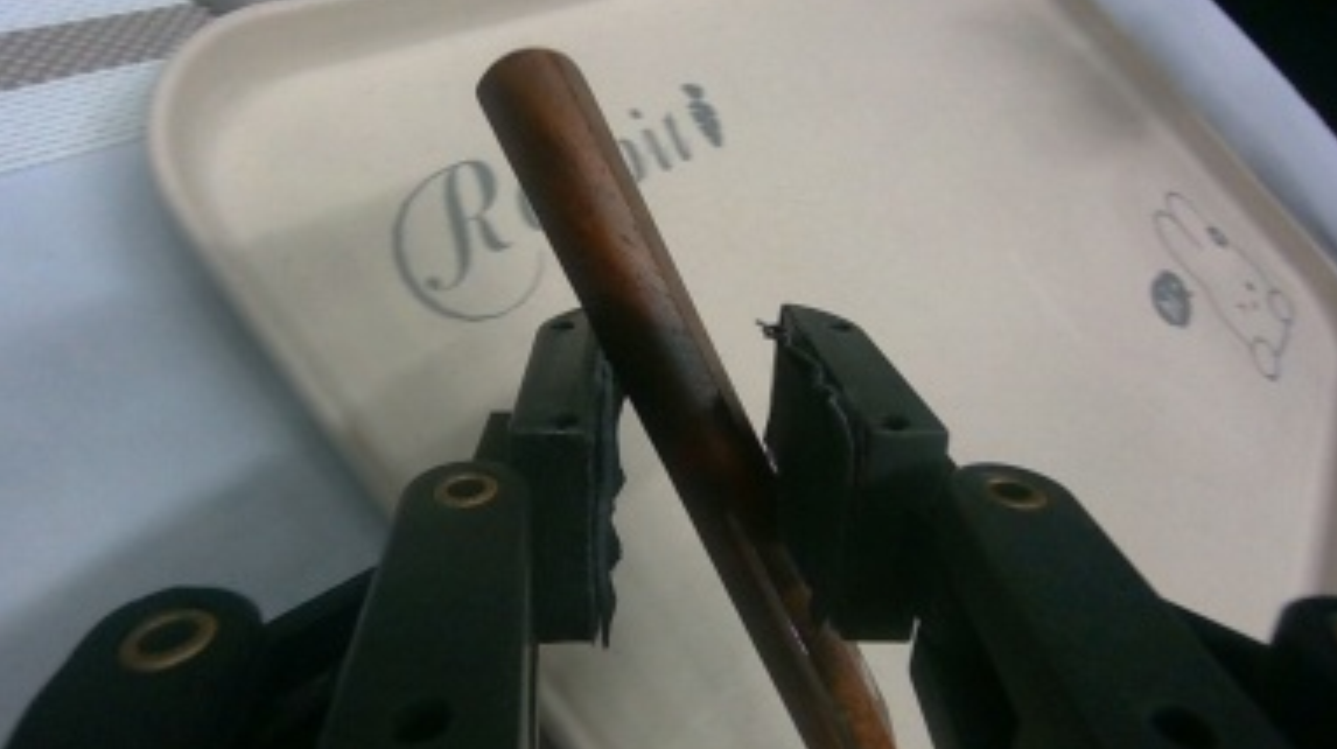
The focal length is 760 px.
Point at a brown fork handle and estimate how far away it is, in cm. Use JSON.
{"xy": [537, 103], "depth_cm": 8.4}
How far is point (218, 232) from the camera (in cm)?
12.2
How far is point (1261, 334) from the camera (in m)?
0.292
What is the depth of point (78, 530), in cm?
10.2
